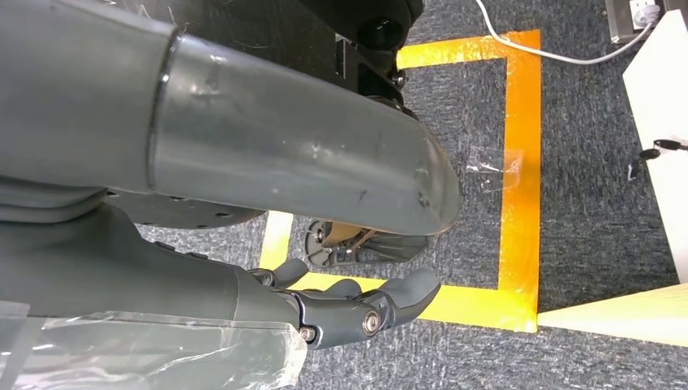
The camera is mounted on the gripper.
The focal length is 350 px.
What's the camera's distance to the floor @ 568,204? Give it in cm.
63.0
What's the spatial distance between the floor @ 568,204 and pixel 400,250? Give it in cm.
31.7
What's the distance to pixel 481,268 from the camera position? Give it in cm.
64.6
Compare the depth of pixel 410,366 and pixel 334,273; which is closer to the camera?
pixel 410,366
